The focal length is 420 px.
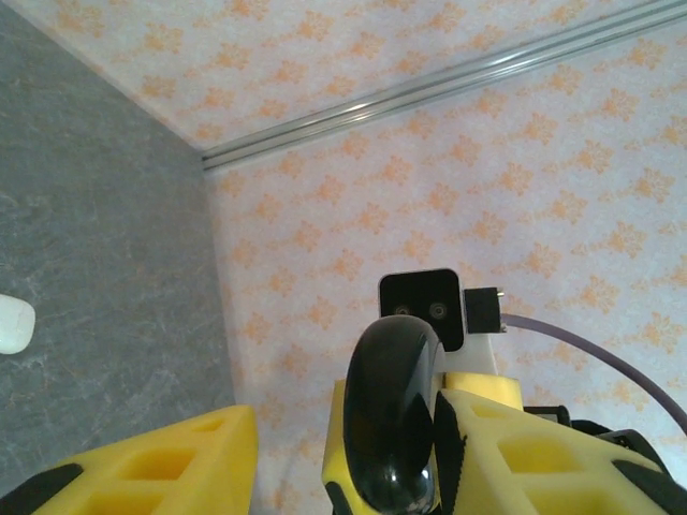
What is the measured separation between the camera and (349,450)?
3.58 inches

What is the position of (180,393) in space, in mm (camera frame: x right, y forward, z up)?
(-207, 553, -177)

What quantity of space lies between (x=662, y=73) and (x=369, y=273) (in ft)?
1.882

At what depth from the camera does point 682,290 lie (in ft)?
2.024

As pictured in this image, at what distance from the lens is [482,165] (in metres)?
0.714

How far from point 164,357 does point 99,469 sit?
518mm

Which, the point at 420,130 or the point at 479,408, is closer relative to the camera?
the point at 479,408

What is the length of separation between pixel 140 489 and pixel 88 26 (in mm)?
602

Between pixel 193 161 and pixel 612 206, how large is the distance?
70.1cm

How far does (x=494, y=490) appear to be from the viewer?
0.056 meters

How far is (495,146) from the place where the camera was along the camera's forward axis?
71.5 cm

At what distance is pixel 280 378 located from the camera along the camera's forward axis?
2.392ft

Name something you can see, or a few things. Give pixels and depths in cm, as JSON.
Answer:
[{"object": "charging case", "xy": [392, 413], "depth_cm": 8.7}]

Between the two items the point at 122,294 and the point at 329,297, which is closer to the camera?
the point at 122,294

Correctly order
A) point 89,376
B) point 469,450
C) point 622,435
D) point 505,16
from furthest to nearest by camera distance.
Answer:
point 505,16, point 89,376, point 622,435, point 469,450

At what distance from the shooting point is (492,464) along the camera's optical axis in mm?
62

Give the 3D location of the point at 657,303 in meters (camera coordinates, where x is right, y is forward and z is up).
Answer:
(0.474, 0.621, -0.066)

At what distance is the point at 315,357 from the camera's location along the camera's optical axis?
0.722 meters
